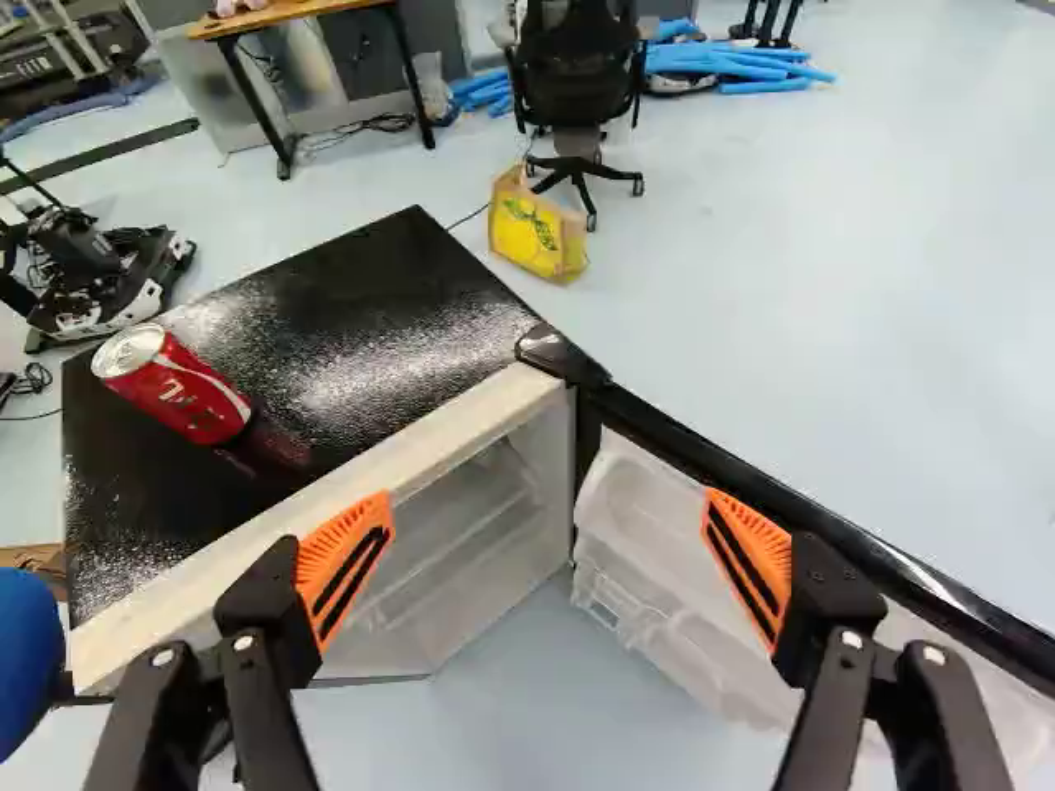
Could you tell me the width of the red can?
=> roughly 0.059 m
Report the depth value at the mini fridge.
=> roughly 0.348 m
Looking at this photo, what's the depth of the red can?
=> roughly 0.302 m
